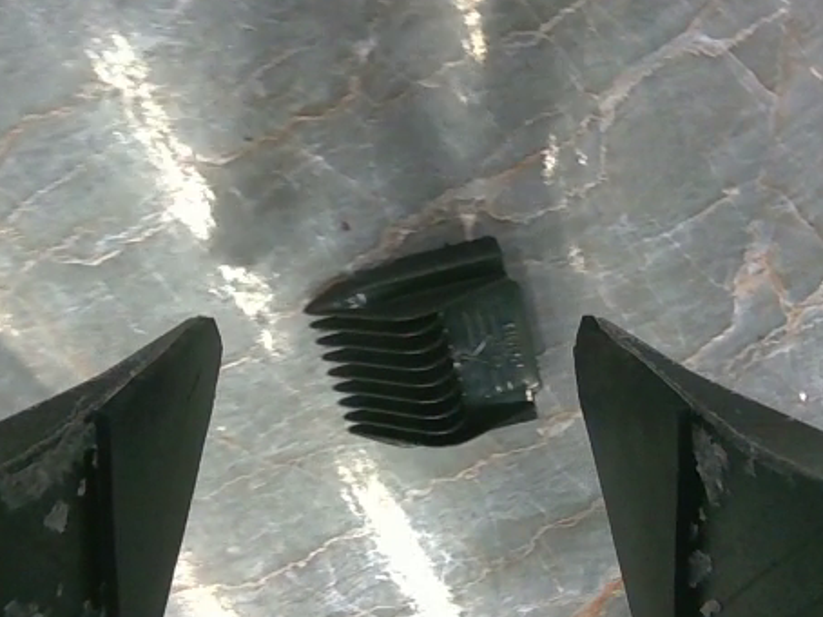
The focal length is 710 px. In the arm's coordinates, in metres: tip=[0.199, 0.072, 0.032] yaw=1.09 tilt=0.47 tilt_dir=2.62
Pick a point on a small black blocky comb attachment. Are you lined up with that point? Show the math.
Small black blocky comb attachment: at (423, 332)
Spot straight below the gripper: (396, 291)
Gap right in the picture ~ 0.007 m
Gap up in the picture ~ -0.009 m
Picture right, in the arm's axes = (cos(yaw), sin(yaw)) = (cos(1.09), sin(1.09)) = (0.462, 0.887)
Picture up, in the arm's axes = (-sin(yaw), cos(yaw)) = (-0.887, 0.462)
Move = gap right * picture right + gap up * picture up = 0.007 * (0.462, 0.887) + (-0.009) * (-0.887, 0.462) = (0.011, 0.002) m
Target = tip + move = (0.199, 0.072) + (0.011, 0.002) = (0.210, 0.074) m
Length of the move = sqrt(0.011**2 + 0.002**2) = 0.011 m
Lined up (within 0.02 m)? 0.011 < 0.02, so yes
